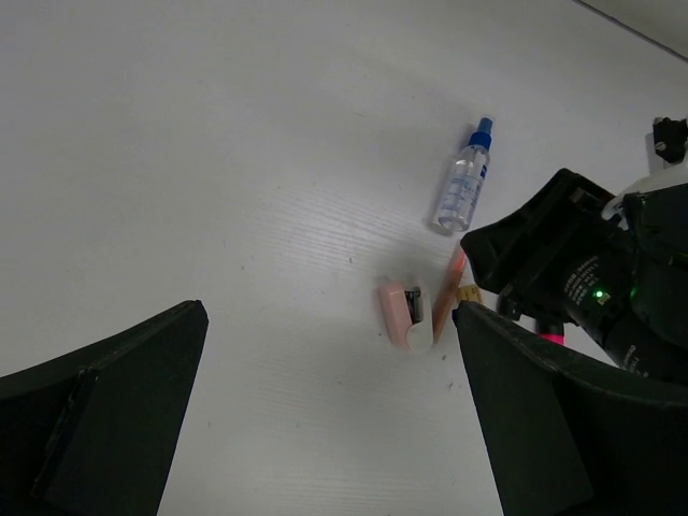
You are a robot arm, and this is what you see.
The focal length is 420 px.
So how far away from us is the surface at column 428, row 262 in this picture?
41.5 centimetres

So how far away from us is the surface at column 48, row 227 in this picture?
31.4 centimetres

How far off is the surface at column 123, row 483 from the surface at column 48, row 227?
28.9 centimetres

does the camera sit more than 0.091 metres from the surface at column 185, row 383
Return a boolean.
true

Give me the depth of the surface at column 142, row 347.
10.4 centimetres

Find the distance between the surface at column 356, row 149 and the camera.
40.8 centimetres

